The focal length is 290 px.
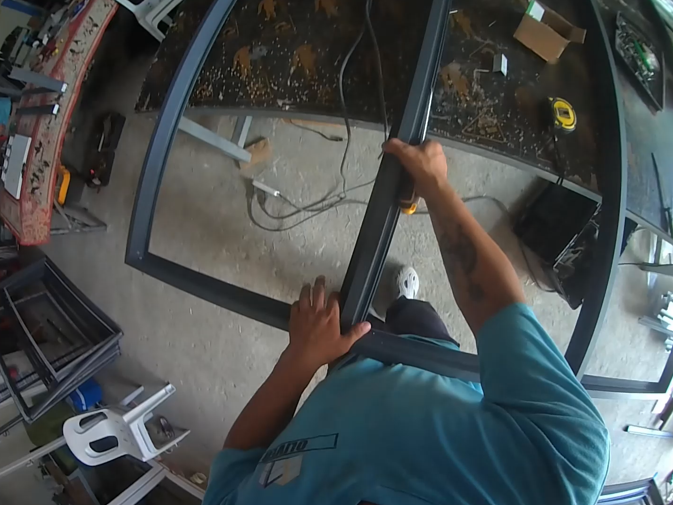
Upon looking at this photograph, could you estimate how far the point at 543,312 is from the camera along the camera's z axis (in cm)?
113.8

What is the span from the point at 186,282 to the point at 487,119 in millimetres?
701

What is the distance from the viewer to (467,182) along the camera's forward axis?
1172 millimetres

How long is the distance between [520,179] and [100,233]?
2558mm

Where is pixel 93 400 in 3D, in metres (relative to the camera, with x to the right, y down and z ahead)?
(-2.088, 1.275, 1.589)

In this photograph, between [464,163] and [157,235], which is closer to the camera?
[464,163]

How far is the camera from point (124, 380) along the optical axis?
1719 mm

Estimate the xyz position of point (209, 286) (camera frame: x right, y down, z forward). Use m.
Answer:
(-0.257, 0.069, 0.547)

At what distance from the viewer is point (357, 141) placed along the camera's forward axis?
127.4cm

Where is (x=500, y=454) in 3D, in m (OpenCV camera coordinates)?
(0.122, 0.148, 0.150)

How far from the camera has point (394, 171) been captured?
464mm

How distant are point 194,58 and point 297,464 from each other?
0.82 m

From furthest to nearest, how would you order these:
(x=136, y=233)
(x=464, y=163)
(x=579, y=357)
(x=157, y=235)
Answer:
1. (x=157, y=235)
2. (x=464, y=163)
3. (x=136, y=233)
4. (x=579, y=357)

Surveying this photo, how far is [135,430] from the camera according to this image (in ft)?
3.78

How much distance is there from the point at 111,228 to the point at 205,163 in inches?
34.84

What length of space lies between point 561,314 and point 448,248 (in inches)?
50.44

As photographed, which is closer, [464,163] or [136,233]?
[136,233]

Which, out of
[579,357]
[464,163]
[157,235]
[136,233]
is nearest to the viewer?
[579,357]

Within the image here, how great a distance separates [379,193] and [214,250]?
47.42 inches

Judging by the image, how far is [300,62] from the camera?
0.55 meters

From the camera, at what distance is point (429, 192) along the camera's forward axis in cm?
40.4

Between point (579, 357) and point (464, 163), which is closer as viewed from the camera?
point (579, 357)

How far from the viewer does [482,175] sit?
1.14m
